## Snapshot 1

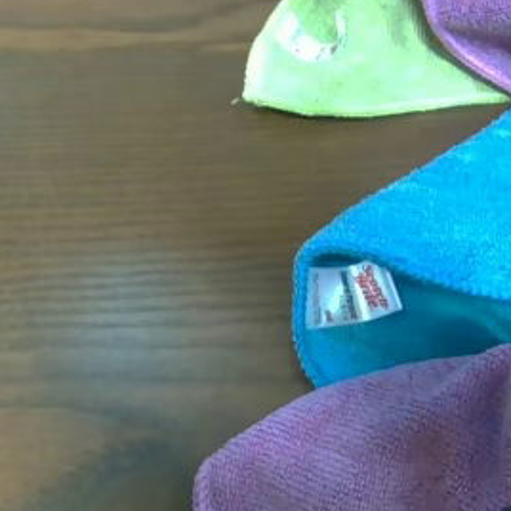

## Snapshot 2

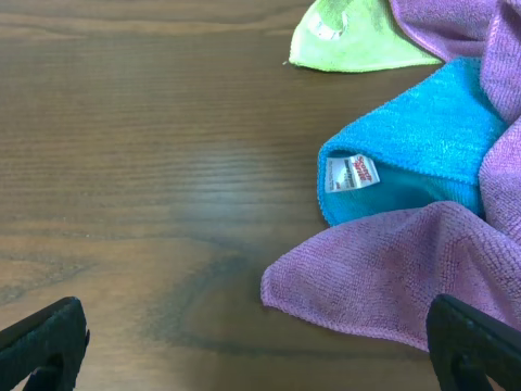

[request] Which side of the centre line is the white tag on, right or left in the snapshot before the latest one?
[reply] right
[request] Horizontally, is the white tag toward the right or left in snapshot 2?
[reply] right
